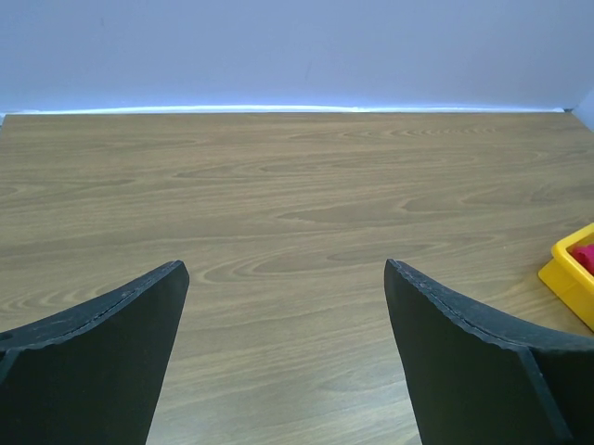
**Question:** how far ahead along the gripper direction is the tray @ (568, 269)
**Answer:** I'd say 156 mm.

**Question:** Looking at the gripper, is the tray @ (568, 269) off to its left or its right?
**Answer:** Right, as far as I can tell.

